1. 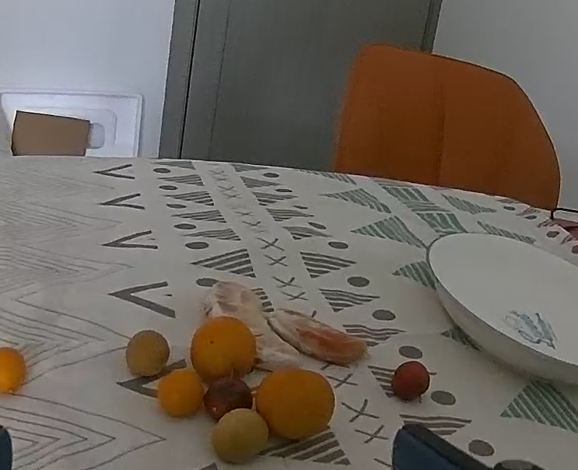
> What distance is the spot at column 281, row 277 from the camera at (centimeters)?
Around 45.7 centimetres.
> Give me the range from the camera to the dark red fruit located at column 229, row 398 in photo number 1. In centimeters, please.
29.4 centimetres or so.
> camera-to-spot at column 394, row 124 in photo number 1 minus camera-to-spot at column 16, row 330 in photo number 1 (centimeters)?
By about 63.6 centimetres.
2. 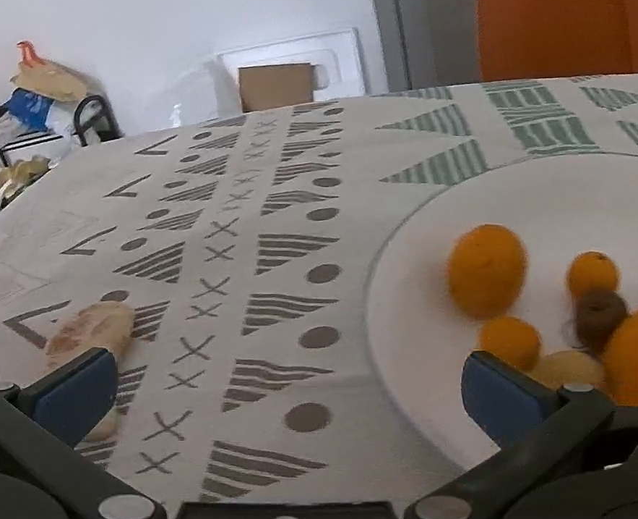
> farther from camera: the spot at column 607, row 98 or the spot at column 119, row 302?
The spot at column 607, row 98, I'd say.
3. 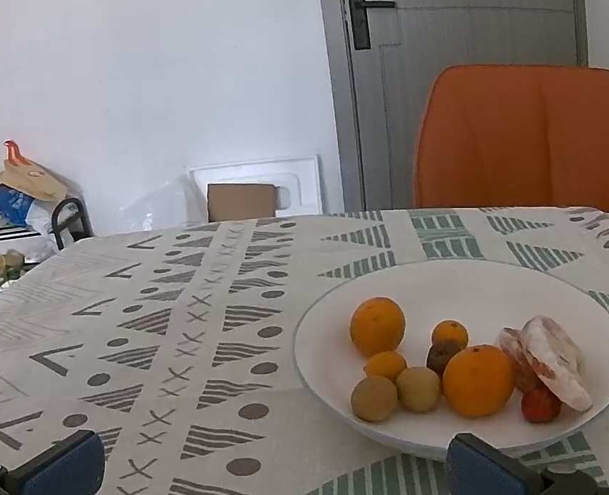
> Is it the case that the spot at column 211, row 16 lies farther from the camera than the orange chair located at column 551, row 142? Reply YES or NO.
YES.
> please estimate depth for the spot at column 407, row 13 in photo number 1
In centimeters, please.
Depth: 188.5 centimetres.
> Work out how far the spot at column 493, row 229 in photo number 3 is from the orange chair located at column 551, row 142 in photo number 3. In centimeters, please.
It comes to 39.0 centimetres.
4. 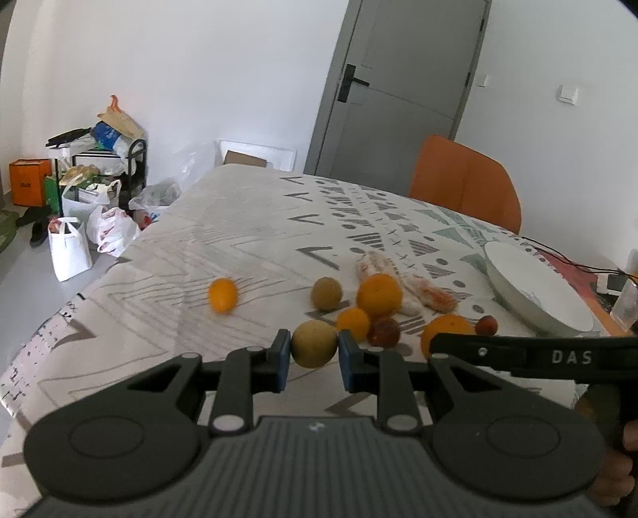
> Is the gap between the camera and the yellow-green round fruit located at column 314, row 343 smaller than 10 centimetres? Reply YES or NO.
NO.
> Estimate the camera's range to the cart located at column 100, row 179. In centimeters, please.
Maybe 128.0 centimetres.
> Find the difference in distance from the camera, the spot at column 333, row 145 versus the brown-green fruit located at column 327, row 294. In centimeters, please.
My estimate is 142.6 centimetres.
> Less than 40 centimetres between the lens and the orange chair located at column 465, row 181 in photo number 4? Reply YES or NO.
NO.
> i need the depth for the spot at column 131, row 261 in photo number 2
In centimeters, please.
I'd estimate 33.0 centimetres.
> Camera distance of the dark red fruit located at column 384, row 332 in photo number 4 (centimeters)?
That's 21.0 centimetres.
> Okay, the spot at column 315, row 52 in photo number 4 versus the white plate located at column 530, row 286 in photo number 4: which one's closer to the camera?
The white plate located at column 530, row 286 in photo number 4, by the look of it.
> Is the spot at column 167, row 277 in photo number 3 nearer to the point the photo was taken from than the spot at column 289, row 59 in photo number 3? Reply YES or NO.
YES.
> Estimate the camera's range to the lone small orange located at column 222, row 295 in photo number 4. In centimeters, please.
It's about 20.2 centimetres away.
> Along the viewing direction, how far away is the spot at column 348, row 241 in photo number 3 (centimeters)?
That's 55.0 centimetres.
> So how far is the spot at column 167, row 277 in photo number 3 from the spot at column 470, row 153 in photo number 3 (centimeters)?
Estimated: 51.6 centimetres.
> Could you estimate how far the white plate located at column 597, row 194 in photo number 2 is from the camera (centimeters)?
That's 25.0 centimetres.
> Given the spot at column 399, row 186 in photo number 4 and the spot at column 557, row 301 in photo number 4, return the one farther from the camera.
Probably the spot at column 399, row 186 in photo number 4.
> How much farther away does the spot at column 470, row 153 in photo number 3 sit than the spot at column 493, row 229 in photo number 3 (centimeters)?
Roughly 25.7 centimetres.
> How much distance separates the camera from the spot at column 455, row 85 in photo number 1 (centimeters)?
104.0 centimetres.
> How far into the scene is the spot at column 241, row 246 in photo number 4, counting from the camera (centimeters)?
The depth is 28.2 centimetres.
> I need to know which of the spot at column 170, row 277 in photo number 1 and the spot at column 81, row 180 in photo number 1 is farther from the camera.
The spot at column 81, row 180 in photo number 1 is the farther one.
